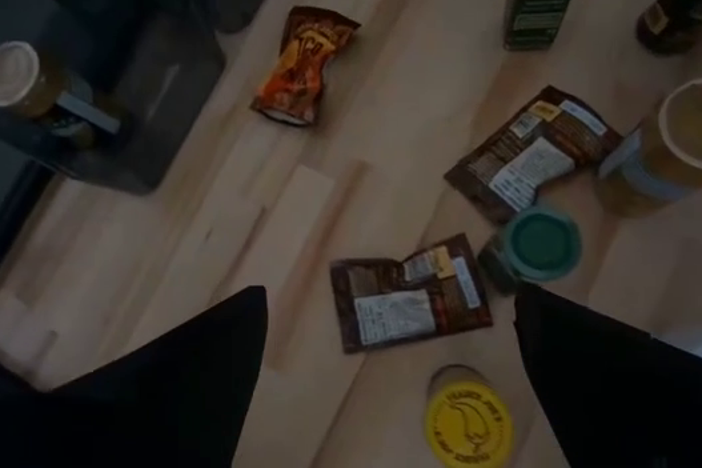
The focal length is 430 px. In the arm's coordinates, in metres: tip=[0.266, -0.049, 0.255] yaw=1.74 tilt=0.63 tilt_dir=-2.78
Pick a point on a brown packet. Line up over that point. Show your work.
Brown packet: pixel (412, 300)
Where the gripper would land: (411, 335)
Error right in the image ≈ 0.003 m
Error up in the image ≈ 0.028 m
Image right, in the arm's axes = (cos(yaw), sin(yaw)) = (cos(1.74), sin(1.74)) = (-0.168, 0.986)
Image up, in the arm's axes = (-sin(yaw), cos(yaw)) = (-0.986, -0.168)
Move = error right * image right + error up * image up = 0.003 * (-0.168, 0.986) + 0.028 * (-0.986, -0.168) = (-0.028, -0.002) m
New position = tip + move = (0.266, -0.049) + (-0.028, -0.002) = (0.238, -0.051) m
Distance to move = sqrt((-0.028)^2 + (-0.002)^2) = 0.028 m
Already lined up (within 0.02 m)? 0.028 >= 0.02, so no
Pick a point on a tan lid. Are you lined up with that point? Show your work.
Tan lid: pixel (9, 67)
Where the gripper would land: (411, 335)
Error right in the image ≈ -0.313 m
Error up in the image ≈ 0.213 m
Image right, in the arm's axes = (cos(yaw), sin(yaw)) = (cos(1.74), sin(1.74)) = (-0.168, 0.986)
Image up, in the arm's axes = (-sin(yaw), cos(yaw)) = (-0.986, -0.168)
Move = error right * image right + error up * image up = -0.313 * (-0.168, 0.986) + 0.213 * (-0.986, -0.168) = (-0.157, -0.344) m
New position = tip + move = (0.266, -0.049) + (-0.157, -0.344) = (0.109, -0.393) m
Distance to move = sqrt((-0.157)^2 + (-0.344)^2) = 0.378 m
Lined up (within 0.02 m)? 0.378 >= 0.02, so no
